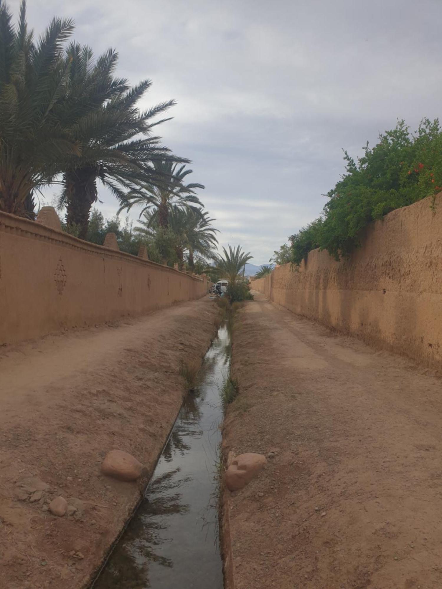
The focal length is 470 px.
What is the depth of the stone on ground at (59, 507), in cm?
346.9
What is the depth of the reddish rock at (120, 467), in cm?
440.2
